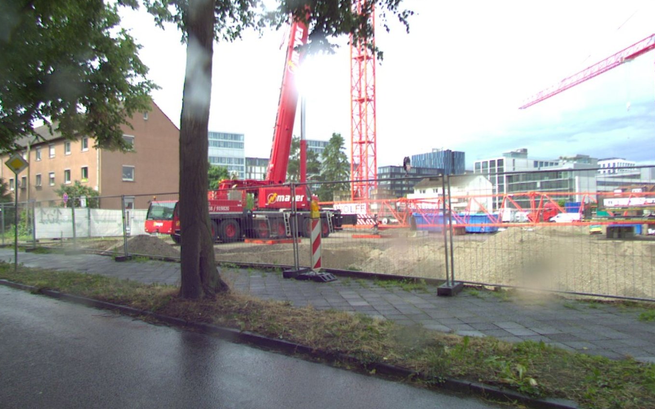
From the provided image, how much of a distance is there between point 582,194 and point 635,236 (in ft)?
13.0

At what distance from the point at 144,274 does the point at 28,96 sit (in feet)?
25.2

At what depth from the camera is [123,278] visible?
35.7 ft

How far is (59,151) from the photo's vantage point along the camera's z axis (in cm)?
4500

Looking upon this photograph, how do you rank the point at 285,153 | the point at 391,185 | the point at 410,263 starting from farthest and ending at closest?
the point at 285,153
the point at 410,263
the point at 391,185

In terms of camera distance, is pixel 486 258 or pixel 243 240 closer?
pixel 243 240

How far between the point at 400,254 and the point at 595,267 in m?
9.87

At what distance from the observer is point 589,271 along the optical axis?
19.1 meters

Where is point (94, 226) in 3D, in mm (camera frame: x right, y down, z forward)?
(-14854, 1400, 29463)

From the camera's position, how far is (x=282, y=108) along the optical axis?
34.1 m

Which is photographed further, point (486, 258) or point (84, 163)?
point (84, 163)

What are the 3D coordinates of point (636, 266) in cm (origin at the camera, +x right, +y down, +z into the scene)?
(1179, 230, 1990)

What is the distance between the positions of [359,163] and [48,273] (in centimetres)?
4408

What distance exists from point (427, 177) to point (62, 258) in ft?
44.4

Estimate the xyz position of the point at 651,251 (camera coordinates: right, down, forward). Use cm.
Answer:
(1677, 239, 2708)

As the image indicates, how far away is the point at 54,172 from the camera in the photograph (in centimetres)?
4565

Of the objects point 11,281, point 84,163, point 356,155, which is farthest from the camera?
point 356,155

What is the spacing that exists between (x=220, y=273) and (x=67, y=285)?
4304 millimetres

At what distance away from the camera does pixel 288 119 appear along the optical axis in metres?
34.2

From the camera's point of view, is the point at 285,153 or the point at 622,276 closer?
the point at 622,276

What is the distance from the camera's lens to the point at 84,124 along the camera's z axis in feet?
62.6

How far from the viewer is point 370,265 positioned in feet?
81.5

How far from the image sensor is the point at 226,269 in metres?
7.55
